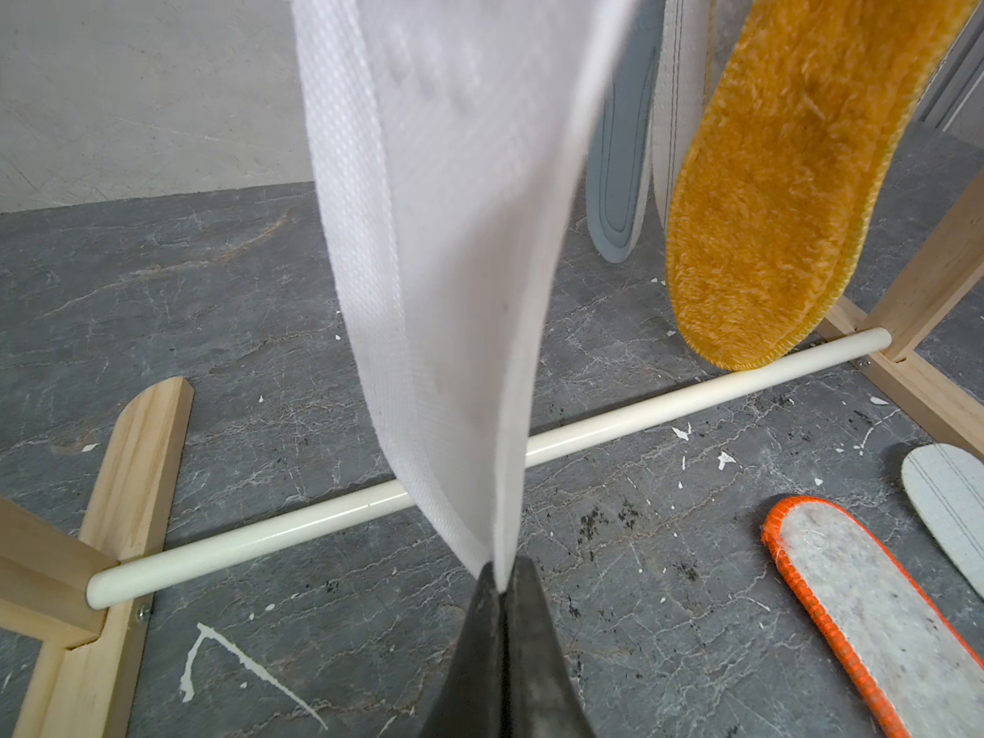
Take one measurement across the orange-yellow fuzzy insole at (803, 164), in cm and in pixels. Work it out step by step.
True size: about 6.9 cm
Endpoints: (704, 119), (876, 197)
Size in the image = sqrt((876 - 704)^2 + (197 - 119)^2) = 189 px
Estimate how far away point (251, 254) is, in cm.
34.0
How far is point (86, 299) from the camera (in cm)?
30.5
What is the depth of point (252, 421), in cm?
23.9
